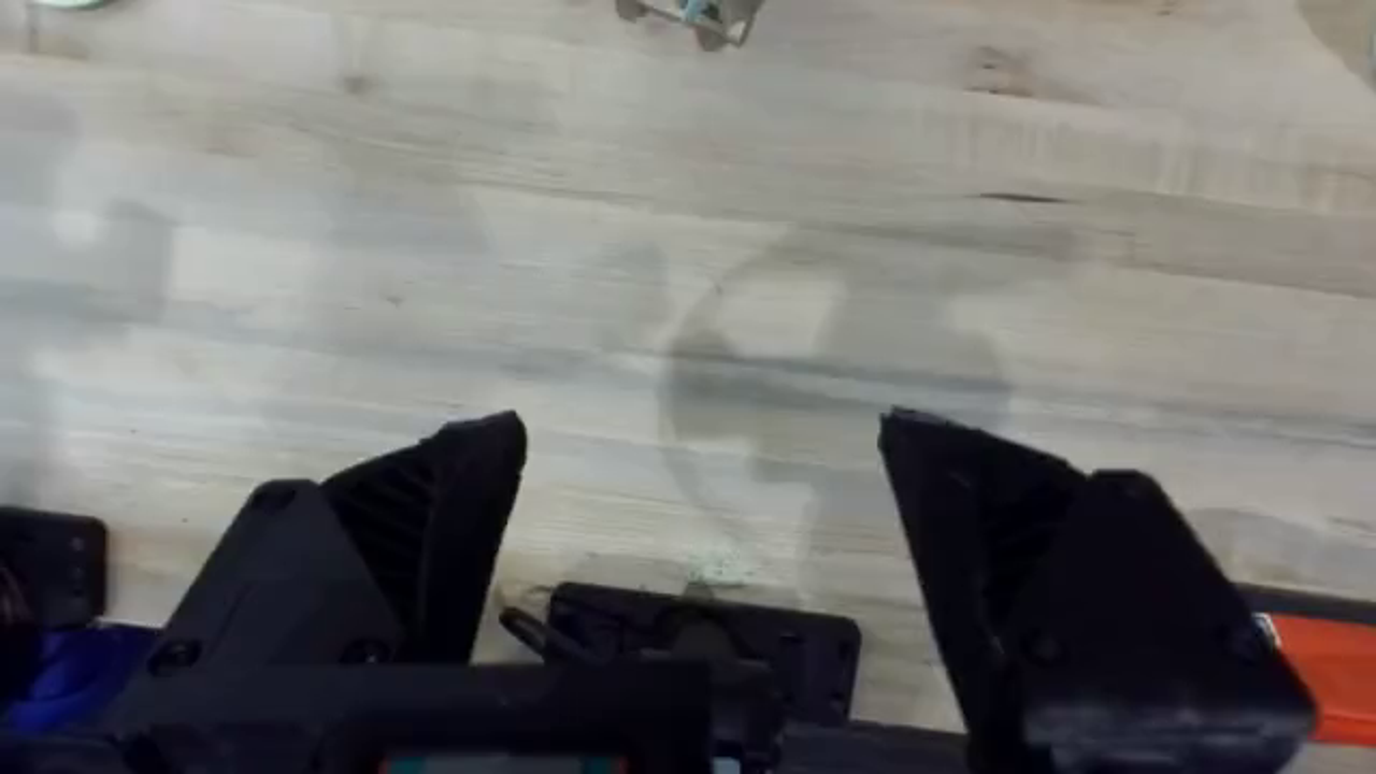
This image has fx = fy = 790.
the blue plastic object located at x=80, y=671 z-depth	51.3 centimetres
